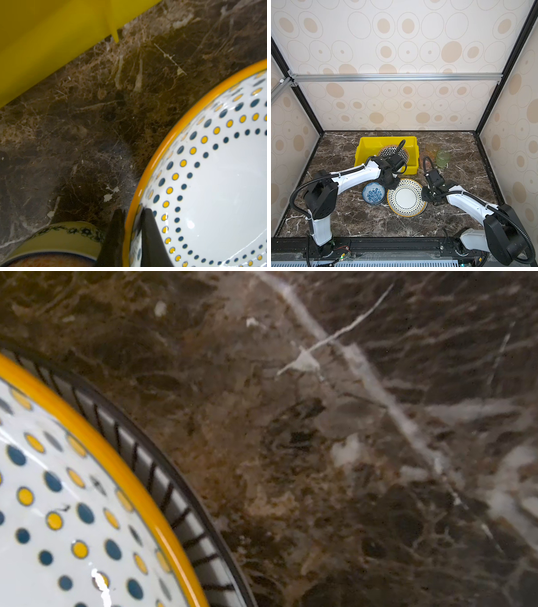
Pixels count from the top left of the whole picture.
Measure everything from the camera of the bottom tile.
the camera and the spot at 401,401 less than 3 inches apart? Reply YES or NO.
NO

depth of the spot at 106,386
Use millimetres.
about 131 millimetres

